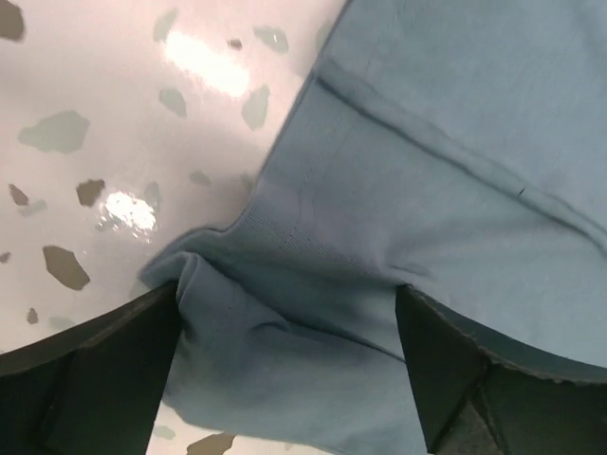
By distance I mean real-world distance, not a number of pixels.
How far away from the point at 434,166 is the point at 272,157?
69mm

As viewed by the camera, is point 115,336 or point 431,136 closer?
point 115,336

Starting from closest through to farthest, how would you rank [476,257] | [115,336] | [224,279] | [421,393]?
[115,336]
[421,393]
[224,279]
[476,257]

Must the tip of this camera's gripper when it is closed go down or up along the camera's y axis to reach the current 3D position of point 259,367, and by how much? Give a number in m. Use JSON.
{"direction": "down", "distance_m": 0.031}

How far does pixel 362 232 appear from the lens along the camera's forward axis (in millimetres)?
156

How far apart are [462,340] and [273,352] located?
0.274ft

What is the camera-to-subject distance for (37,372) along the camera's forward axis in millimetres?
67

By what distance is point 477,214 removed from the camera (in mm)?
165

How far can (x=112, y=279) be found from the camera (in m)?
0.150

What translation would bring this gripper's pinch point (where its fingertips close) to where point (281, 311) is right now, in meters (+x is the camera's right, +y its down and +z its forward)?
(-0.004, 0.010, 0.008)

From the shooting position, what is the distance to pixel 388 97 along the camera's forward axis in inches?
5.72

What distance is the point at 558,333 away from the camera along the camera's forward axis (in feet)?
0.612

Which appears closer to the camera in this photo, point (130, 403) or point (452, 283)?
point (130, 403)

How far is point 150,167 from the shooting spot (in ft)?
0.467

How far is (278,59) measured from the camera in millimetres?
139

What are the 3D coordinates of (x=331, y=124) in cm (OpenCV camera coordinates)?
(0.9, -4.2, 14.8)

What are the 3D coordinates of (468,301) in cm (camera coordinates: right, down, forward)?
(7.5, 3.4, 17.5)

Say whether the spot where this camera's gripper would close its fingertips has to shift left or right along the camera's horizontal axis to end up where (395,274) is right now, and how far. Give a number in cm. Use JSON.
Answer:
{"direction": "right", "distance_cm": 4.4}

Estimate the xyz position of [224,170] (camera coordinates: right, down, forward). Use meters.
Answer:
(-0.034, -0.024, 0.146)

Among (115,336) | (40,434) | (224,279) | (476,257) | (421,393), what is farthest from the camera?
(476,257)

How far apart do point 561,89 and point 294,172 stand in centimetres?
12.0

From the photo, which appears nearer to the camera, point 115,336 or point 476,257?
point 115,336

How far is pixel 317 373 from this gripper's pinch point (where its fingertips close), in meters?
0.038

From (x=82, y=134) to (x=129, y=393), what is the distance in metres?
0.095

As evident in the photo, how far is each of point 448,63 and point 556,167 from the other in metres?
0.070

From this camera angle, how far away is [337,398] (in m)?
0.161

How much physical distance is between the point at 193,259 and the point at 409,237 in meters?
0.091
